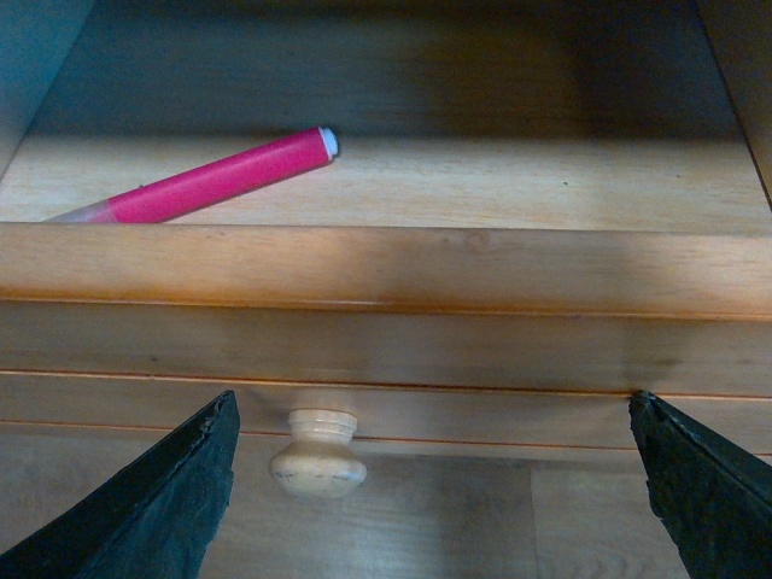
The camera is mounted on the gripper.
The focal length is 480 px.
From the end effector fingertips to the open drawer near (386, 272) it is 4.0 cm.
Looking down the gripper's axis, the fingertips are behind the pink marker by 9.9 cm.
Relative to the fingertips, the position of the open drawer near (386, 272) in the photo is higher.
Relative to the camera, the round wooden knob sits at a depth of 10.5 cm.
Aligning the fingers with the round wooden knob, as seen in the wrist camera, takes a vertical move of 1.3 cm down.
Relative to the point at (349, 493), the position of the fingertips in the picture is higher.
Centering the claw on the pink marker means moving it 7.5 cm left and 1.8 cm up.
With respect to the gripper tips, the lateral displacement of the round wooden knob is 2.3 cm left.
